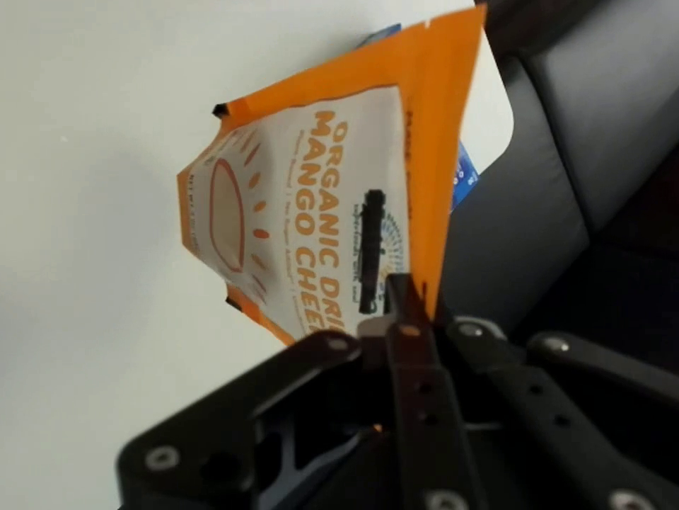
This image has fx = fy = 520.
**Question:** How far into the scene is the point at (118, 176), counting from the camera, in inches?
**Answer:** 17.2 inches

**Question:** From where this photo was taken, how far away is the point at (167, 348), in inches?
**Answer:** 19.0 inches

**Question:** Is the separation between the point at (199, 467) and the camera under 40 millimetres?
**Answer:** no

